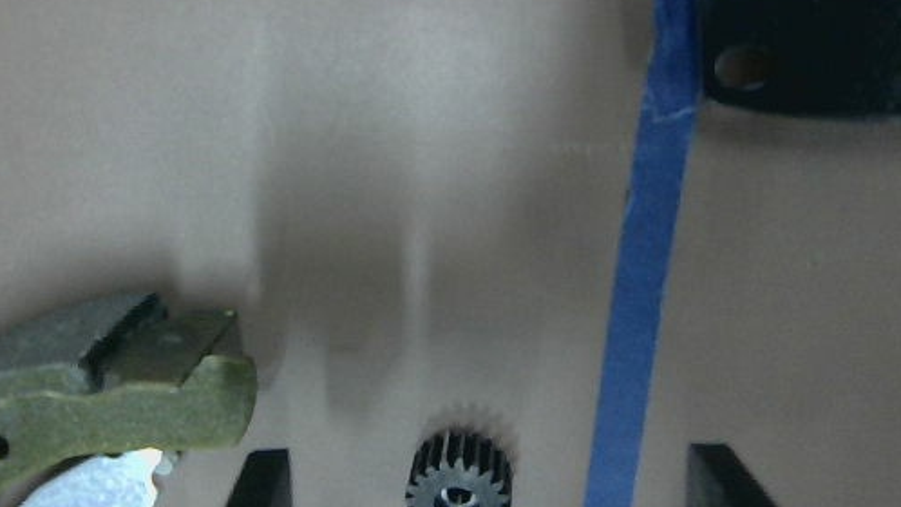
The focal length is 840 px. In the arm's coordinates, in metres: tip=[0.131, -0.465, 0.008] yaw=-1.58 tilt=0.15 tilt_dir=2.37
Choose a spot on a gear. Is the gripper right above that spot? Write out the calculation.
Gear: pixel (458, 493)
Where the gripper would land: (488, 450)
Error right in the picture ≈ -0.006 m
Error up in the picture ≈ -0.010 m
Picture right, in the arm's axes = (cos(yaw), sin(yaw)) = (cos(-1.58), sin(-1.58)) = (-0.009, -1.000)
Picture up, in the arm's axes = (-sin(yaw), cos(yaw)) = (1.000, -0.009)
Move = error right * picture right + error up * picture up = -0.006 * (-0.009, -1.000) + (-0.010) * (1.000, -0.009) = (-0.010, 0.006) m
Goal = tip + move = (0.131, -0.465) + (-0.010, 0.006) = (0.121, -0.459) m
Length of the move = sqrt((-0.010)^2 + 0.006^2) = 0.012 m
Lined up (within 0.02 m)? 0.012 < 0.02, so yes
